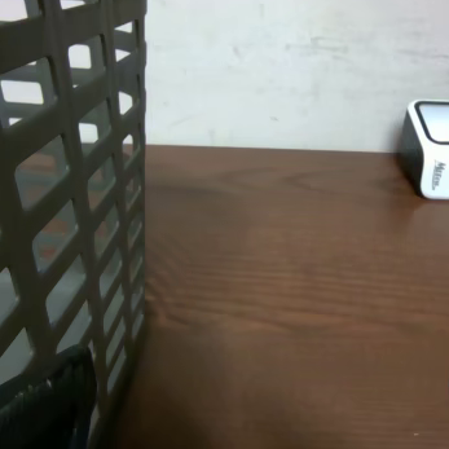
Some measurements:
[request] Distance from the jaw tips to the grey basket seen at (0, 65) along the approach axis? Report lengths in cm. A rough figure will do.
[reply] around 3 cm
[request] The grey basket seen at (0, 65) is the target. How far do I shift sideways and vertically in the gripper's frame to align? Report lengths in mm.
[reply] left by 63 mm and up by 61 mm
